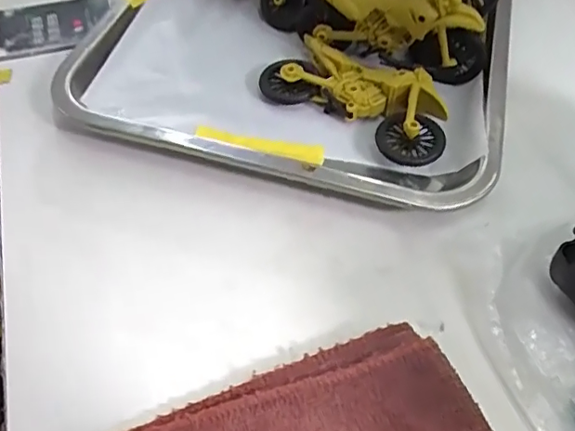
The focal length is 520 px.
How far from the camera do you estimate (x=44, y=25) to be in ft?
1.141

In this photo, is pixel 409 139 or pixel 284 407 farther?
pixel 409 139

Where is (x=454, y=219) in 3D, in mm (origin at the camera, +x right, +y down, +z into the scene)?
(85, 2, 271)

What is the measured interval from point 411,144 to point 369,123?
3.1 cm

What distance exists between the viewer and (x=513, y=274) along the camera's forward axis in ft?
0.841

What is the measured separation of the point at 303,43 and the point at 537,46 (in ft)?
0.519

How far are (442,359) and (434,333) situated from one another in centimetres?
2.1

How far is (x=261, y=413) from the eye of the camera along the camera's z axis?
0.211 m

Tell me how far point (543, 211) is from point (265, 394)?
0.171 m

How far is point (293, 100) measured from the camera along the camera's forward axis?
0.327 m

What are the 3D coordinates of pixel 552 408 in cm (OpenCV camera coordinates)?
(11.0, 8.0, 22.1)

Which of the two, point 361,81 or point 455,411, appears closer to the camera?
point 455,411

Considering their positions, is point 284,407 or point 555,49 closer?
point 284,407

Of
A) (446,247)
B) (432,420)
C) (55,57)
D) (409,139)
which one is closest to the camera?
(432,420)

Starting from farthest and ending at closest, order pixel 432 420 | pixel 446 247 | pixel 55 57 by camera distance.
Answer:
pixel 55 57 > pixel 446 247 > pixel 432 420

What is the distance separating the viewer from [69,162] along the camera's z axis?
33.1 centimetres

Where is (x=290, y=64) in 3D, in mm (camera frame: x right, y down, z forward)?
(2, -95, 329)

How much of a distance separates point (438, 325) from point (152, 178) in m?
0.179

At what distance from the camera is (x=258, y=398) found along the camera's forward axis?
0.213m

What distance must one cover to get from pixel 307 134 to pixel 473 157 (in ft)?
0.326

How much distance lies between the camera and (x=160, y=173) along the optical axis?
0.306 meters

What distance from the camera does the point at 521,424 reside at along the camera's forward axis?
21.8 cm

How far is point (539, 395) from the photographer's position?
0.730ft
